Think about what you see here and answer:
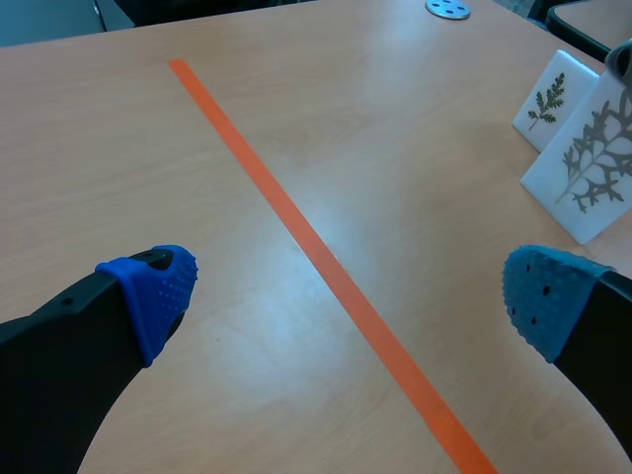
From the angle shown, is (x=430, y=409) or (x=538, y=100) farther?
(x=538, y=100)

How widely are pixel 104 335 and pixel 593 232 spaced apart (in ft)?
1.29

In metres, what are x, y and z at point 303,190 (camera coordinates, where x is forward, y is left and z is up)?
(0.353, 0.014, 0.050)

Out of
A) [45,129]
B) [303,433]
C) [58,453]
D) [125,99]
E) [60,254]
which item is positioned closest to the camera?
[58,453]

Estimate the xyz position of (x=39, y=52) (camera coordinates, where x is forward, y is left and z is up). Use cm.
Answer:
(43.0, 31.3, 21.5)

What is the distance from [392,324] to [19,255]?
0.916ft

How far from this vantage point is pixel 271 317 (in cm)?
27.8

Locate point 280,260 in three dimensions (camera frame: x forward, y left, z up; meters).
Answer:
(0.306, 0.030, -0.012)

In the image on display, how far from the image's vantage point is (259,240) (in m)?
0.32

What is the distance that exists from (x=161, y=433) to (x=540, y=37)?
74.3 centimetres

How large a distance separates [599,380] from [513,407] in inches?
7.91

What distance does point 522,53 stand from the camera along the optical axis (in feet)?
1.88

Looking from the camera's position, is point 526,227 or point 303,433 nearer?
point 303,433

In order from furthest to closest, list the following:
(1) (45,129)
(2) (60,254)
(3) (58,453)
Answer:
(1) (45,129) → (2) (60,254) → (3) (58,453)

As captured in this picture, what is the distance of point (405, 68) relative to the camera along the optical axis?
50.4 cm

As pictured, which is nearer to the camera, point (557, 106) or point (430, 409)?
point (430, 409)

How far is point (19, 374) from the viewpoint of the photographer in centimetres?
6.0

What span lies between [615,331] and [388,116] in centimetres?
39.2

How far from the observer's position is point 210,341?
0.860 feet

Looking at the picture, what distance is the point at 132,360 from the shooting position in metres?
0.09

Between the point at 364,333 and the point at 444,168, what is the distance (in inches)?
8.21

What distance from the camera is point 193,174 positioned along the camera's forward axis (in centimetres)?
34.8

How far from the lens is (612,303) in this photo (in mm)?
82
